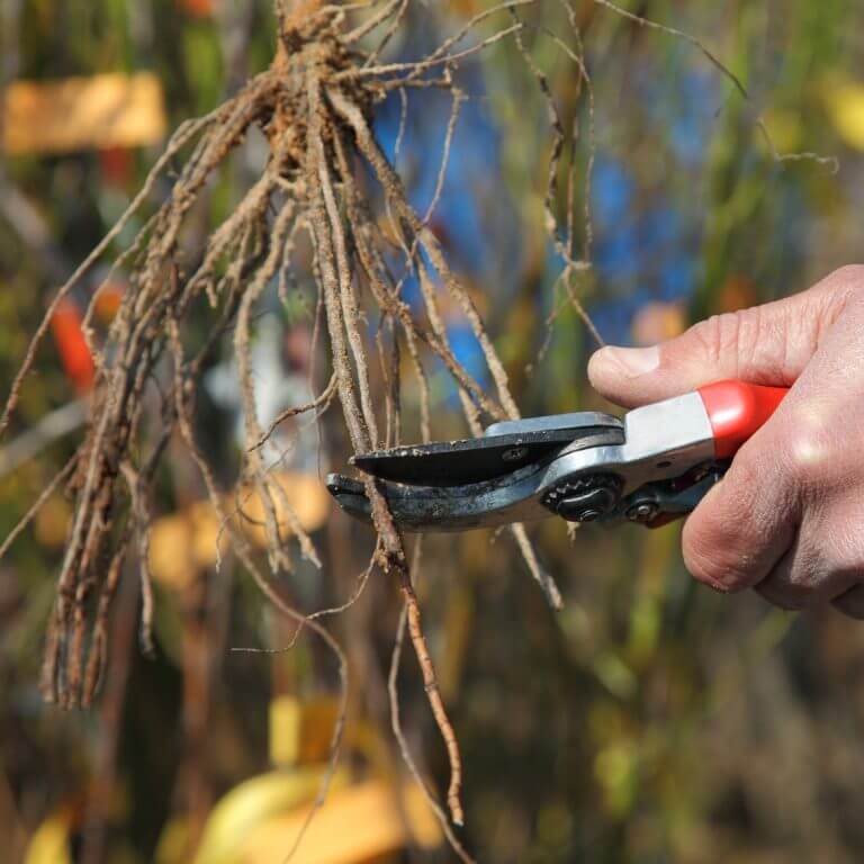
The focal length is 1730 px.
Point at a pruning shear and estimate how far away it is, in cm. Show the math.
Location: (569, 465)
Edges: (340, 502), (779, 404)
Apparent size = sqrt((779 - 340)^2 + (502 - 404)^2) = 450 px
Real size ≈ 13.1 cm
Depth = focal length * real size / apparent size = 1730 * 13.1 / 450 = 50.4 cm
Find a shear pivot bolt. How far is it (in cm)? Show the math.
Location: (584, 497)
Edges: (546, 505), (620, 489)
Apparent size = sqrt((620 - 546)^2 + (505 - 489)^2) = 76 px
Real size ≈ 2.2 cm
Depth = focal length * real size / apparent size = 1730 * 2.2 / 76 = 50.1 cm
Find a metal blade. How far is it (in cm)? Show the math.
Location: (484, 450)
Edges: (362, 470), (621, 423)
Apparent size = sqrt((621 - 362)^2 + (470 - 423)^2) = 263 px
Real size ≈ 7.5 cm
Depth = focal length * real size / apparent size = 1730 * 7.5 / 263 = 49.3 cm
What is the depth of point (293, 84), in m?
0.51
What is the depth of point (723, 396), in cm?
51.0
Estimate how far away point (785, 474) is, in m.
0.51
